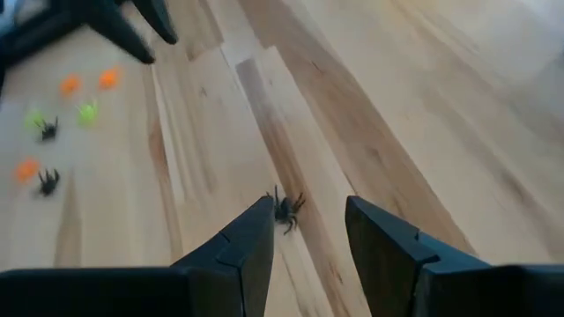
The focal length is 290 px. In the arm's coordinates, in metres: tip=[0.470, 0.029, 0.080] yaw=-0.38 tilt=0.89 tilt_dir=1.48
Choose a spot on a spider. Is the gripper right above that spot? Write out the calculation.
Spider: at (286, 210)
Where the gripper would land: (349, 248)
Gap right in the picture ≈ -0.041 m
Gap up in the picture ≈ 0.029 m
Picture right, in the arm's axes = (cos(yaw), sin(yaw)) = (cos(-0.38), sin(-0.38)) = (0.929, -0.371)
Picture up, in the arm's axes = (-sin(yaw), cos(yaw)) = (0.371, 0.929)
Move = gap right × picture right + gap up × picture up = -0.041 × (0.929, -0.371) + 0.029 × (0.371, 0.929) = (-0.027, 0.042) m
New position = tip + move = (0.470, 0.029) + (-0.027, 0.042) = (0.443, 0.071) m
Distance to move = √((-0.027)² + 0.042²) = 0.050 m
Lined up (within 0.02 m)? 0.050 ≥ 0.02, so no
